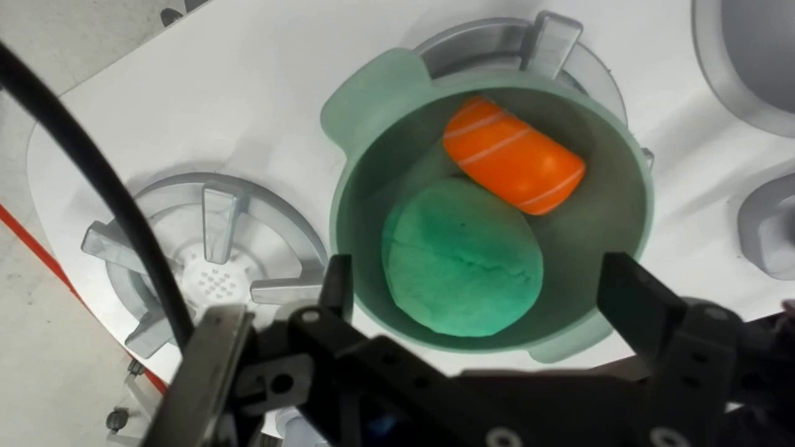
Operator: Ignore everything else; how wide is the unstowed green sponge seen at [459, 246]?
Robot: 2.3 inches.
Operator: Whats the length of the orange sponge seen at [512, 159]
Robot: 2.1 inches.
Operator: Test: the orange sponge seen at [512, 159] width greater than 2 inches? Write 1 for yes and 0 for no.
Robot: 0
